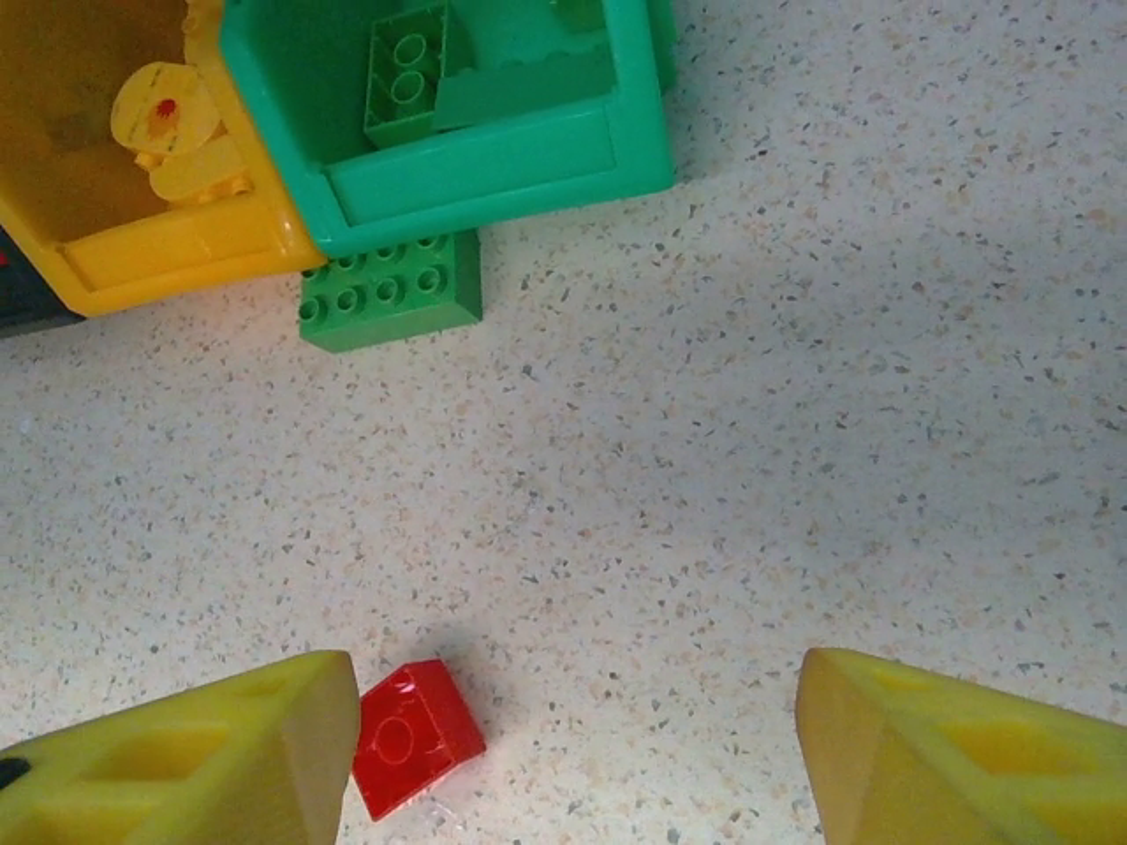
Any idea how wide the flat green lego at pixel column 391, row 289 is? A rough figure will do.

About 3 cm.

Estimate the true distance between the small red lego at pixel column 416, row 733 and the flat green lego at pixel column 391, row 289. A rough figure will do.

Somewhere around 14 cm.

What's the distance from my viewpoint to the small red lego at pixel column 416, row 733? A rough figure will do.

19 cm.

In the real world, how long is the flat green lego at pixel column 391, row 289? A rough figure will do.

Around 6 cm, longest side.

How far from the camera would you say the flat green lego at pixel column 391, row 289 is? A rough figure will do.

I'd estimate 23 cm.

